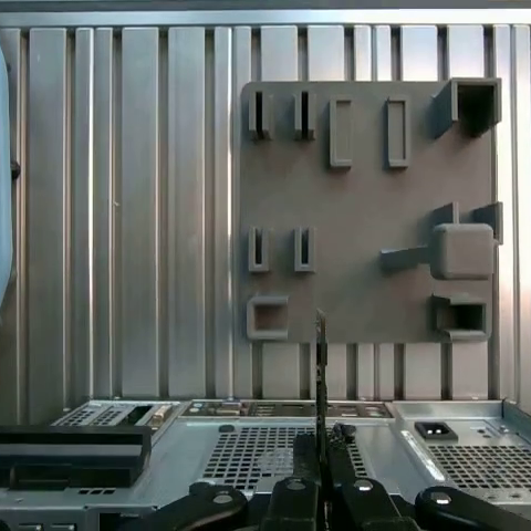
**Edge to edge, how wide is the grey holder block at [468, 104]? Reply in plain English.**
The true width of the grey holder block at [468, 104] is 5.6 centimeters.

